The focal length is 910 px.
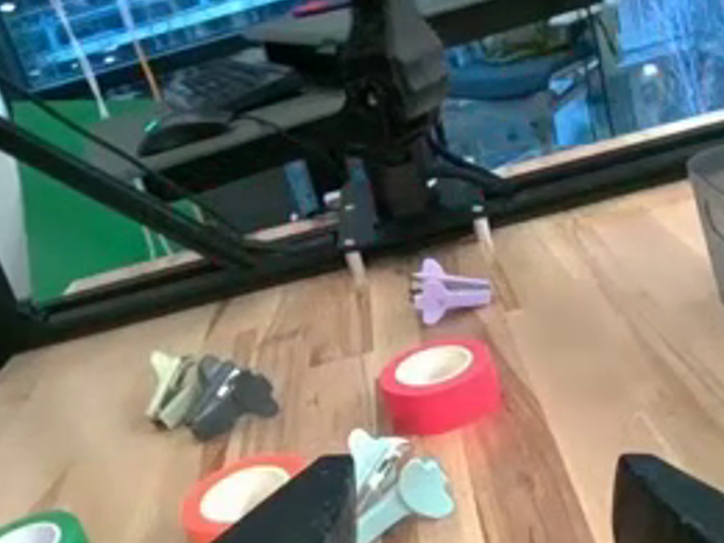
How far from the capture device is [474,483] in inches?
16.38

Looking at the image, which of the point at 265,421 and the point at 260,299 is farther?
the point at 260,299

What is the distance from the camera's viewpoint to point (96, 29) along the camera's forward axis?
3.723 m

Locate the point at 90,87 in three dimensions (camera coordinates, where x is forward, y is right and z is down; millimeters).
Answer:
(3745, -1090, -736)

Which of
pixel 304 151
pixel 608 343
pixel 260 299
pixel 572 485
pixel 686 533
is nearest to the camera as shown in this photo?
pixel 686 533

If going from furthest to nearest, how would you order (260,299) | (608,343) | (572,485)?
(260,299) > (608,343) > (572,485)

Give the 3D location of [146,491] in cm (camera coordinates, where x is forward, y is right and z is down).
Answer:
(49.6, -11.9, 12.3)

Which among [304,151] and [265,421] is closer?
[265,421]

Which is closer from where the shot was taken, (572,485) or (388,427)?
(572,485)

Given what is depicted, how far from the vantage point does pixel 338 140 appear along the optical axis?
747 mm

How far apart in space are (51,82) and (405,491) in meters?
3.728

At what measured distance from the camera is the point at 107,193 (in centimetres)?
75.6

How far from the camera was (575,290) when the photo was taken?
0.591 meters

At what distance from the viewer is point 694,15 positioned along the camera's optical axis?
11.609ft

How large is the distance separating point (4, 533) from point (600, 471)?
290 millimetres

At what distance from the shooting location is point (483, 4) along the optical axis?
4.118 ft

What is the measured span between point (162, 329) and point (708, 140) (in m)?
0.503

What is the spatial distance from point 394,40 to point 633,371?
336 millimetres

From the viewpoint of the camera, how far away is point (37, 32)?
3727mm

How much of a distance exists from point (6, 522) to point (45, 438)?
10.0 cm

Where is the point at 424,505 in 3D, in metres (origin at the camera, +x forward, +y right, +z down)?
(0.394, 0.029, 0.105)

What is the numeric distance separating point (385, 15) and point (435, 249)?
18.8 cm

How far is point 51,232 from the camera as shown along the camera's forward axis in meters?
3.432
